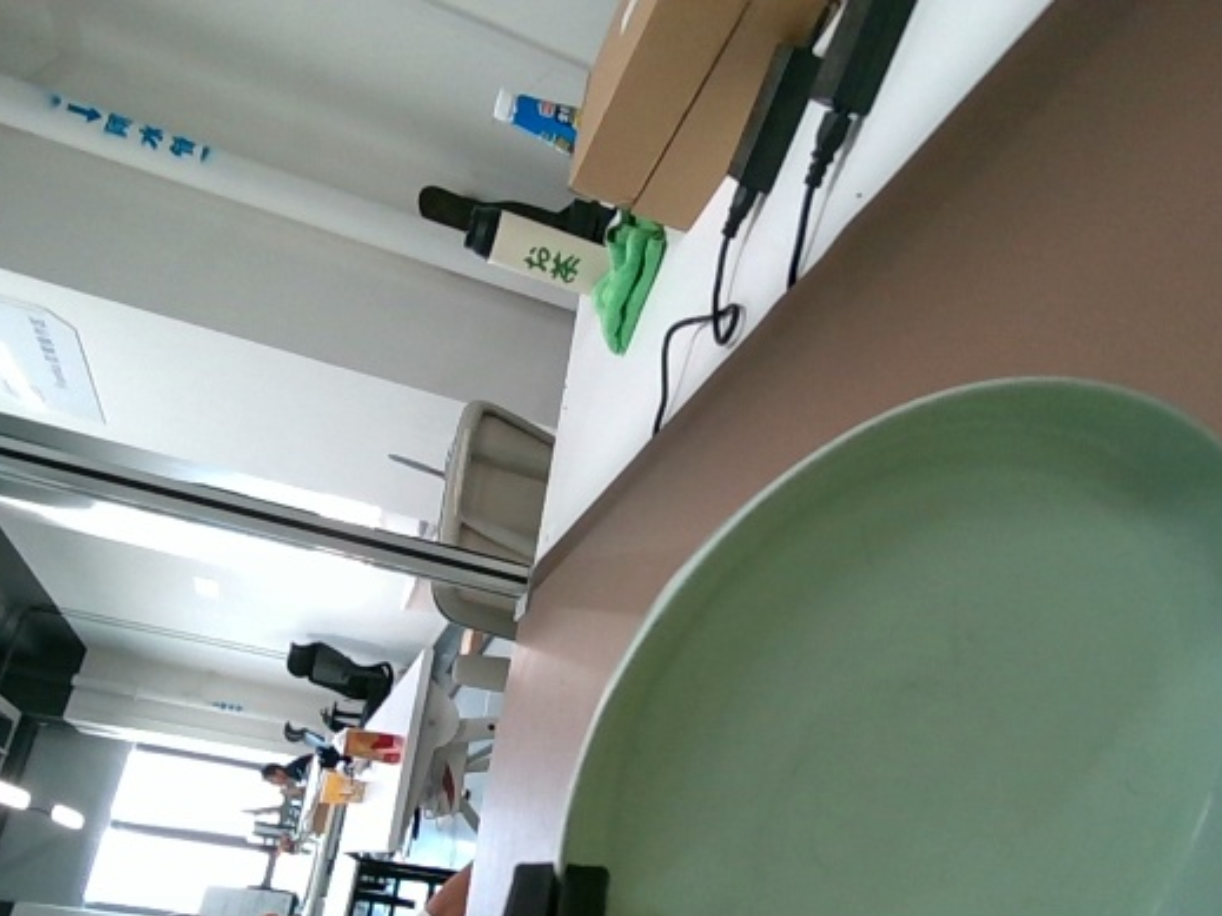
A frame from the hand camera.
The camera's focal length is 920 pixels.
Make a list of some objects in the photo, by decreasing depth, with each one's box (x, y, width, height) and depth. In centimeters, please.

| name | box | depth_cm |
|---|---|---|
| beige chair | [431, 403, 122, 235] | 156.5 |
| green cloth | [591, 214, 75, 142] | 107.9 |
| cardboard box | [570, 0, 256, 231] | 82.4 |
| black power adapter | [723, 45, 96, 193] | 75.2 |

